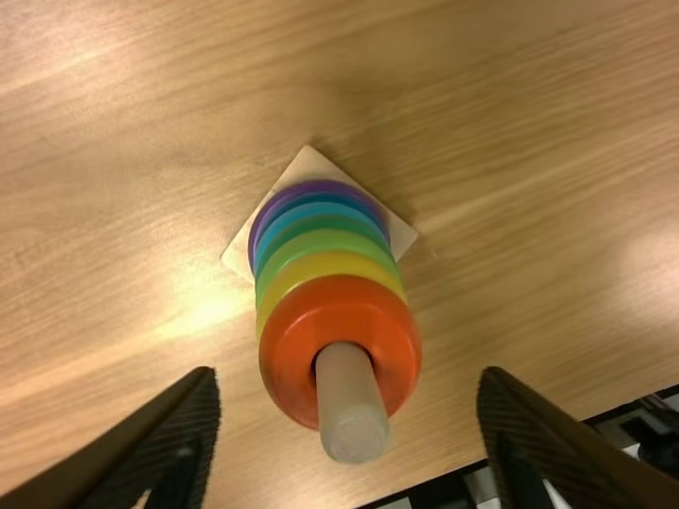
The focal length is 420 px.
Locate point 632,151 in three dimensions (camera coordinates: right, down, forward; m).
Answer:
(0.187, -0.066, 0.265)

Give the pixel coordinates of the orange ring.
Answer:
[288,354]

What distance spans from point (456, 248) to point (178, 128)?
18.5 centimetres

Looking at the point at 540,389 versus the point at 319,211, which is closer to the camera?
the point at 319,211

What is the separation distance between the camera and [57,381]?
0.872ft

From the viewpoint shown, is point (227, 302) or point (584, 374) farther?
point (584, 374)

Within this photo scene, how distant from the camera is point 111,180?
0.241 metres

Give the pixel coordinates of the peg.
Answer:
(352, 408)

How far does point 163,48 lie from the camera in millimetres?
228

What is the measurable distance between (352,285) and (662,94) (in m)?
0.264

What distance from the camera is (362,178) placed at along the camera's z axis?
0.254 meters

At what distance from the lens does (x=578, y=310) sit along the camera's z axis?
28.8cm

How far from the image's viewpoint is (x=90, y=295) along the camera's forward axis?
25.5 centimetres

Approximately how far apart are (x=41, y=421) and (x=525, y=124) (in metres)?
0.366

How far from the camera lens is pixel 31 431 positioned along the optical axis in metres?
0.272

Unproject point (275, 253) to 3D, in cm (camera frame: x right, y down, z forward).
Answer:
(-2.5, 0.1, 15.3)

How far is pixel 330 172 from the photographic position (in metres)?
0.232

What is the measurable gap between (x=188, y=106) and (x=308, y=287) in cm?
16.6

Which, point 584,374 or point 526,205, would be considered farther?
point 584,374
